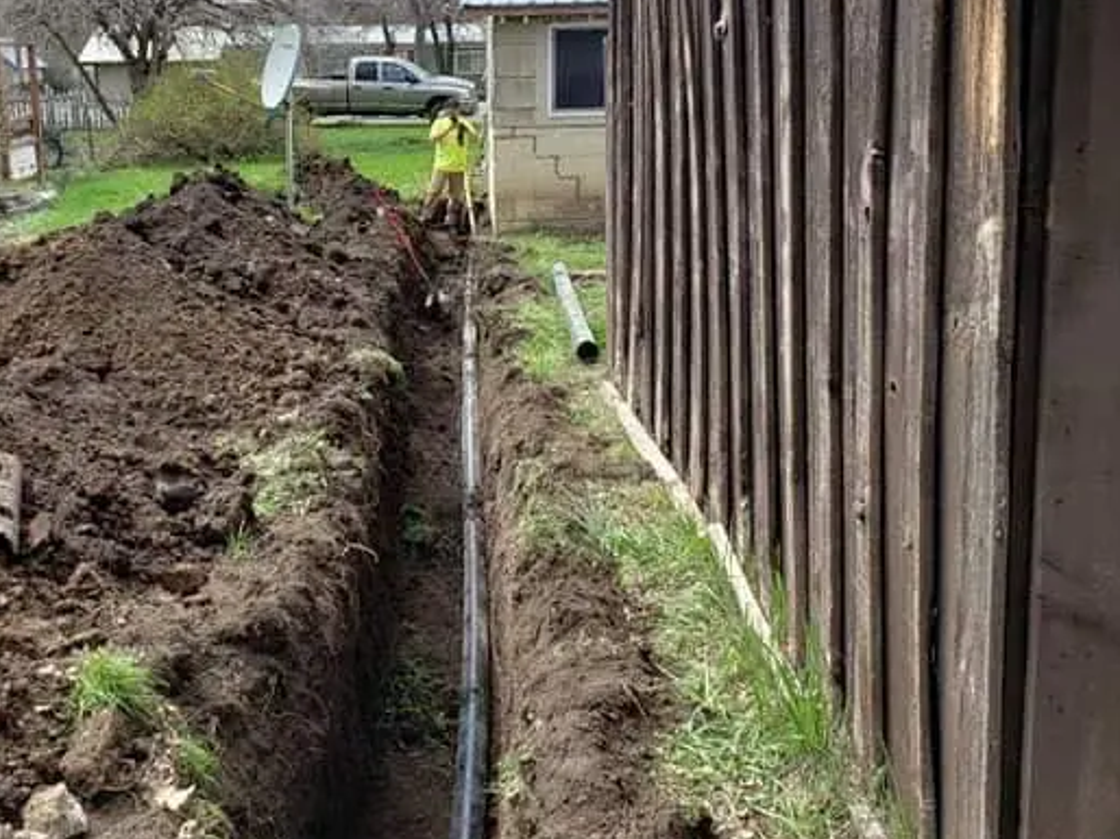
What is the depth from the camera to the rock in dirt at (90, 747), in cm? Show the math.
Edges: (113, 708), (80, 795)
Real span across the view ≈ 28.2 cm
Apparent span = sqrt((113 - 80)^2 + (795 - 708)^2) = 93 px
Focal length ≈ 1350 px
Distance from the camera = focal length * real span / apparent span = 1350 * 28.2 / 93 = 409.4 cm
